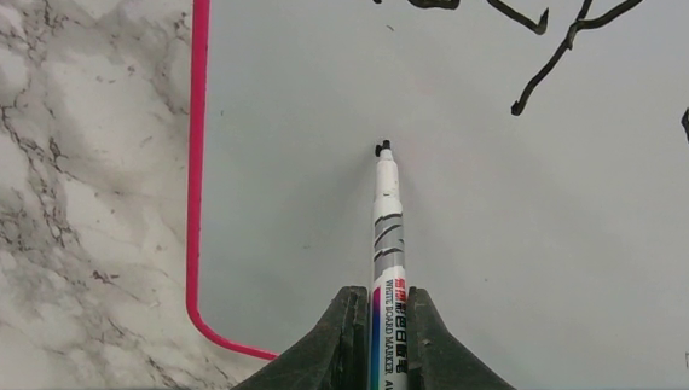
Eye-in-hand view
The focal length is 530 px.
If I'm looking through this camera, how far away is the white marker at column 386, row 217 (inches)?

6.3 in

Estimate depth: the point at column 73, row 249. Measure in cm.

31.9 cm

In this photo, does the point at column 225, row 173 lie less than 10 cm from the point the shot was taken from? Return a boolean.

false

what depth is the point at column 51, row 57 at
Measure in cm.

36.7 cm

